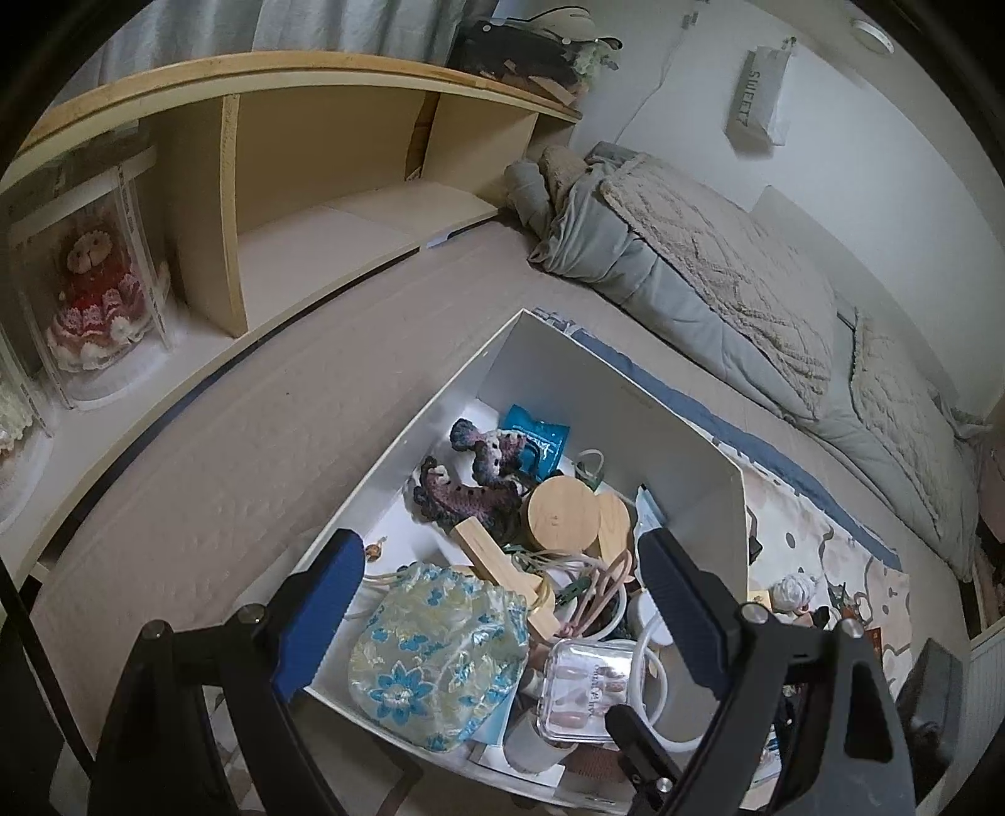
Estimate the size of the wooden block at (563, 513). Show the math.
Actual size ≈ 6.3 cm
Opposite edges: (563, 476), (563, 552)
Apparent size = 552 - 476 = 76 px
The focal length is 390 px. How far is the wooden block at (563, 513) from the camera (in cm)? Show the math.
Distance from the camera = focal length · actual size / apparent size = 390 · 6.3 / 76 = 32.3 cm
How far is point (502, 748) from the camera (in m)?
0.186
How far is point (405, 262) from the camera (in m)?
0.545
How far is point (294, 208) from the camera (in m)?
0.525
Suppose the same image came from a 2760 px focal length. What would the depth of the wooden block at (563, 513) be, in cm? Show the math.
Distance from the camera = focal length · actual size / apparent size = 2760 · 6.3 / 76 = 228.8 cm
